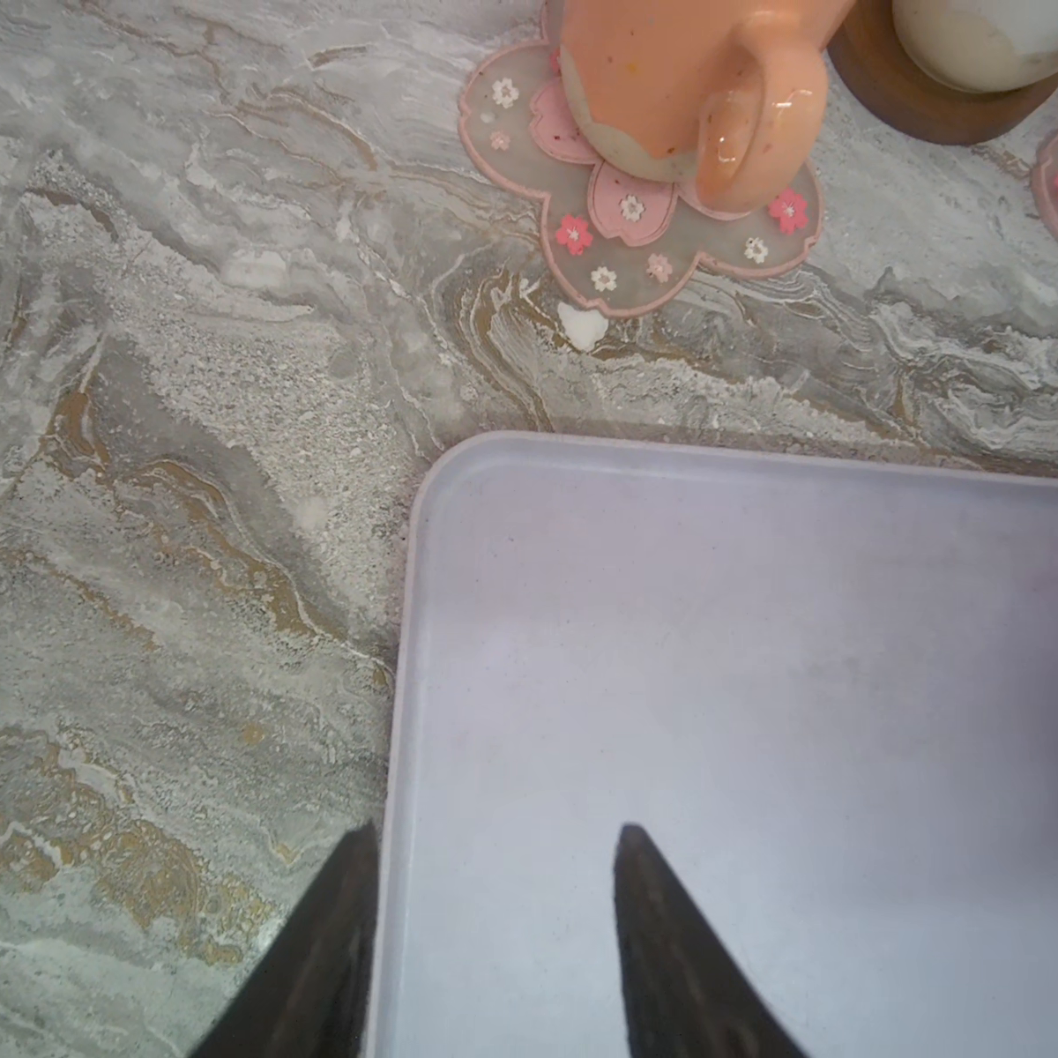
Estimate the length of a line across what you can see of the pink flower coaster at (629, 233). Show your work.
Actual size ≈ 14.3 cm
Opposite edges: (460, 98), (764, 277)
Size in pixels = √((764 - 460)² + (277 - 98)²) = 353 px
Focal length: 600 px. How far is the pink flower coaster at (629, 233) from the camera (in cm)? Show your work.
Distance = focal length · actual size / size in pixels = 600 · 14.3 / 353 = 24.3 cm
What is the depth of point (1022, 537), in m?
0.234
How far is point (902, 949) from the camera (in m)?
0.211
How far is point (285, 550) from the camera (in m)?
0.218
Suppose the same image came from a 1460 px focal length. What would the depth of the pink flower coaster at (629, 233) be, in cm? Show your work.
Distance = focal length · actual size / size in pixels = 1460 · 14.3 / 353 = 59.1 cm
